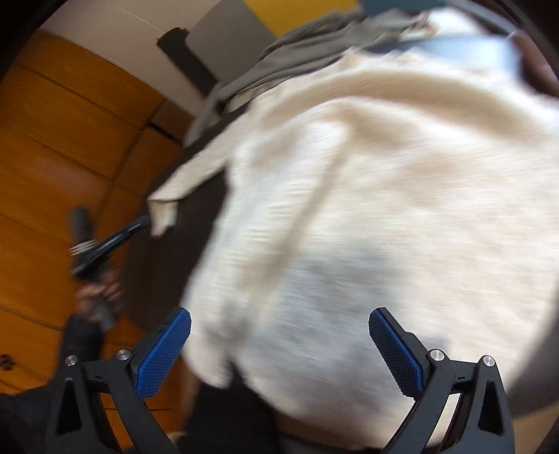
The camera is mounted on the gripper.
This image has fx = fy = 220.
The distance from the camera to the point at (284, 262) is 19.6 cm.
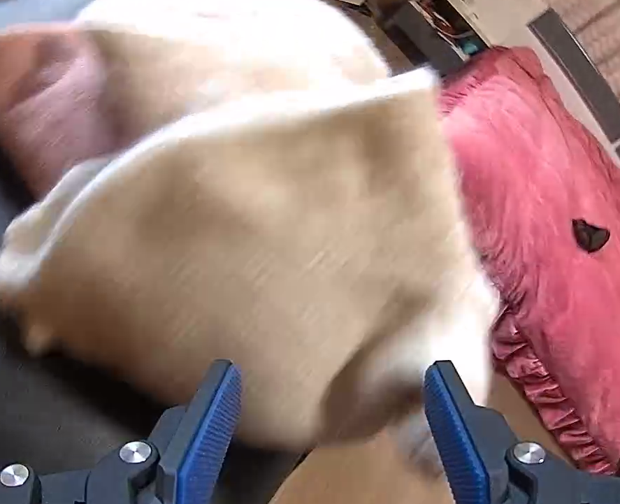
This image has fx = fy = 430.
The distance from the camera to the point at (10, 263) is 22.3 cm.
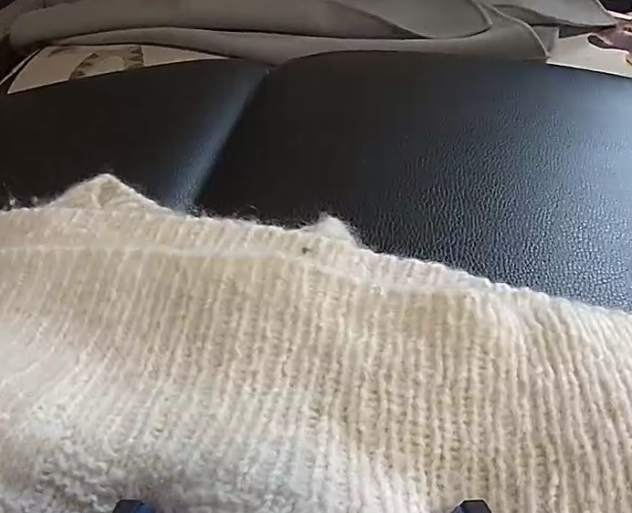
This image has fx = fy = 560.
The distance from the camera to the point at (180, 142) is 28.8 cm.
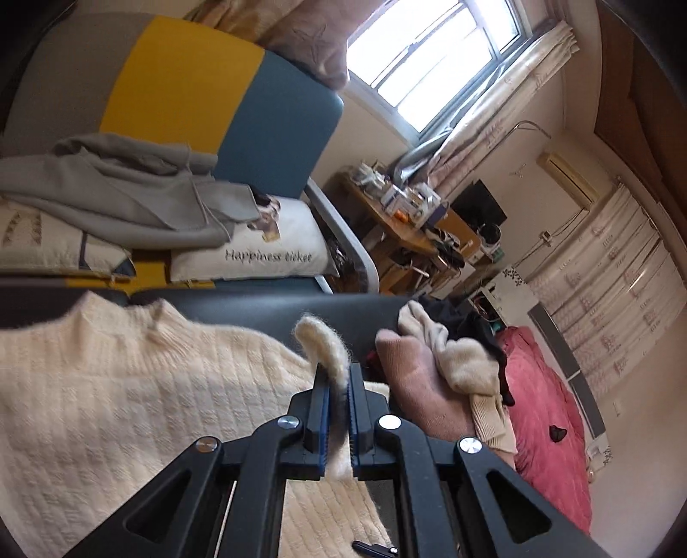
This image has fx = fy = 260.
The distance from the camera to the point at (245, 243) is 61.8 cm.
